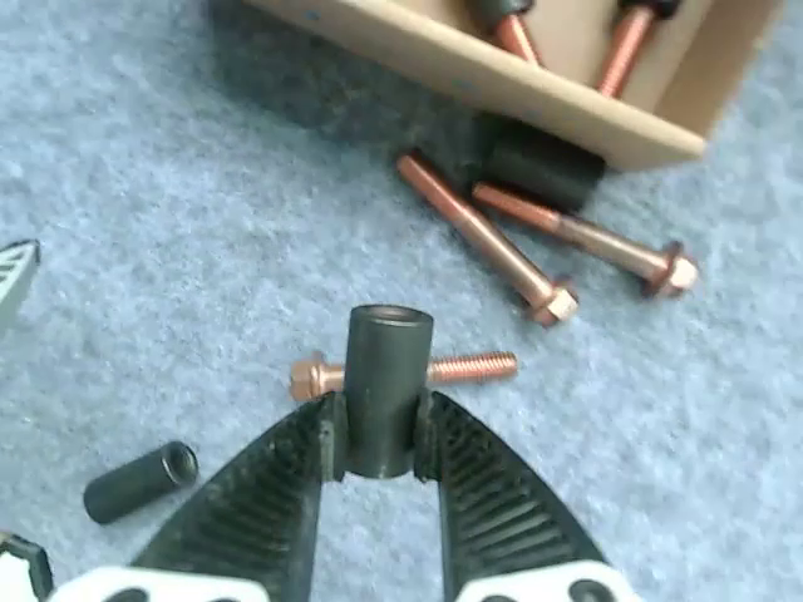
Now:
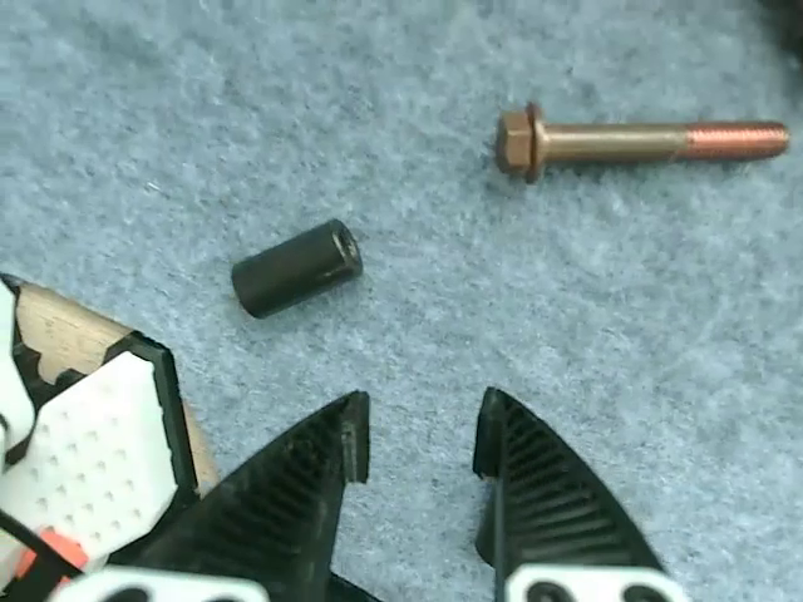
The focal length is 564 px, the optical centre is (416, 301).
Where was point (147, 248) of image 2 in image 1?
[23, 468]
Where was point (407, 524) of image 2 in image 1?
out of view
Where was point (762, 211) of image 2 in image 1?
[513, 414]
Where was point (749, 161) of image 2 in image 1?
[496, 379]
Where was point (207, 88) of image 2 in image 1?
[70, 346]
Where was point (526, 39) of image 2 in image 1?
[314, 301]
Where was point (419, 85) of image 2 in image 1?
[235, 337]
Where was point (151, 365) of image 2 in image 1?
[27, 563]
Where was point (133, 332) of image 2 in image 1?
[12, 537]
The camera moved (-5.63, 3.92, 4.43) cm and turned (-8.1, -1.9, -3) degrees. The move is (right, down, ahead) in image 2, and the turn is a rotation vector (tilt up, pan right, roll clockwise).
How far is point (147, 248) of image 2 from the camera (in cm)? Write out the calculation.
Same point in image 1: (23, 468)
Lens distortion: small
Corrected for the turn = (23, 468) rotated by (8.1, 1.9, 3) degrees = (55, 363)
Shift in y = 363 − 248 = 115 px
Pixels from centre = 363 − 301 = 62 px
Depth = (focal length × move down − pixels from centre × move ahead) ÷ shift = (564 × 3.92 − 62 × 4.43) ÷ 115 = (2210.88 − 274.66) ÷ 115 = 1936.22 ÷ 115 = 16.8 cm
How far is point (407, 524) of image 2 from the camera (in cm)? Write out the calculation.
Same point in image 1: out of view, so can't triangulate
Estimated depth ≈ 19.6 cm
